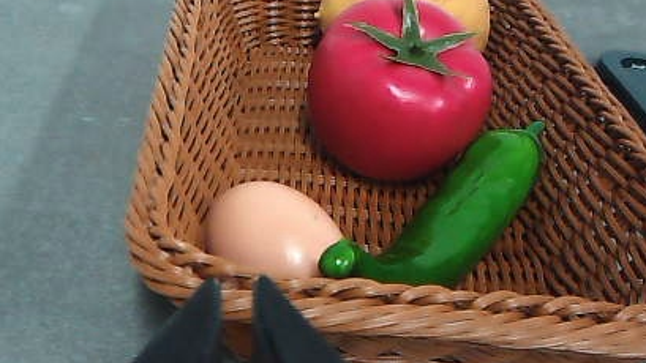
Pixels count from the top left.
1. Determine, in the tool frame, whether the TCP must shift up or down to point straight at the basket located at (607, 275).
down
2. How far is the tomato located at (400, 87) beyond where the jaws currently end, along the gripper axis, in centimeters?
18 cm
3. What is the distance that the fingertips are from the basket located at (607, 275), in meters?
0.20 m
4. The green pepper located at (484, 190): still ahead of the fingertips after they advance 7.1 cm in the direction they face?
yes
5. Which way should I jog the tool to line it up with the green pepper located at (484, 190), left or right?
right
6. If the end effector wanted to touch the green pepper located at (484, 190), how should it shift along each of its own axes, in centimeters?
10 cm right, then 5 cm down, then 16 cm forward
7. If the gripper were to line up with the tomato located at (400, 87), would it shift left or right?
right
